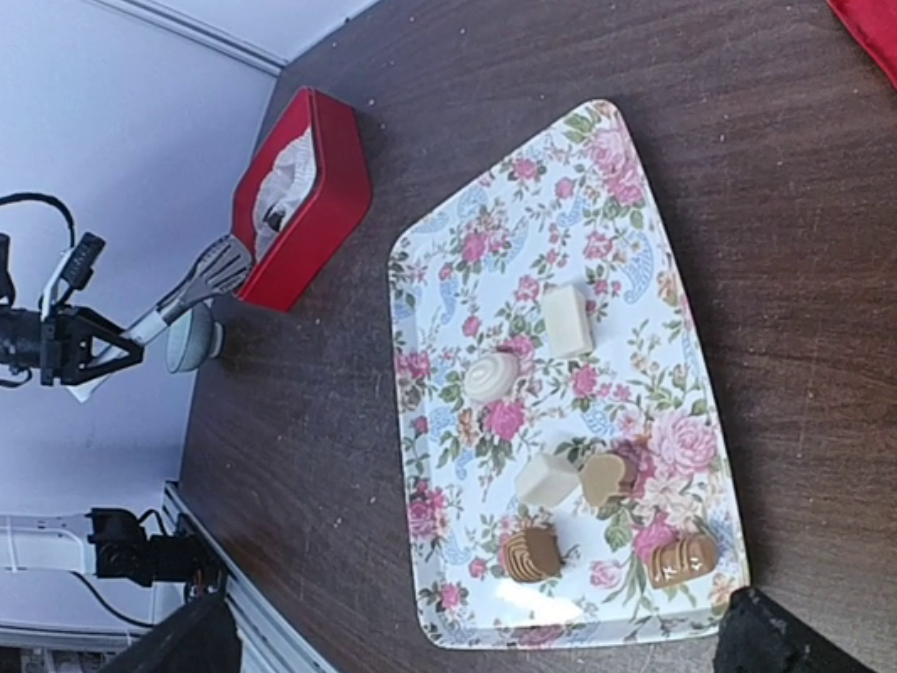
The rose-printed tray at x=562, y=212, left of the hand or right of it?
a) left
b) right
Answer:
b
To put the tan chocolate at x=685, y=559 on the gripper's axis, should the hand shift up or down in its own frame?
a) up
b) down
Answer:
b
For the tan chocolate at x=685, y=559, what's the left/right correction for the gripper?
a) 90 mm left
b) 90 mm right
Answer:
b
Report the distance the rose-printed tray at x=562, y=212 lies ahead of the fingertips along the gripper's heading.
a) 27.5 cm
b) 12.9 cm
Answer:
a
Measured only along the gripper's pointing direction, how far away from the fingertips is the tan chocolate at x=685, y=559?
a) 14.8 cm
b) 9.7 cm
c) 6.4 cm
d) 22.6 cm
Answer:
b
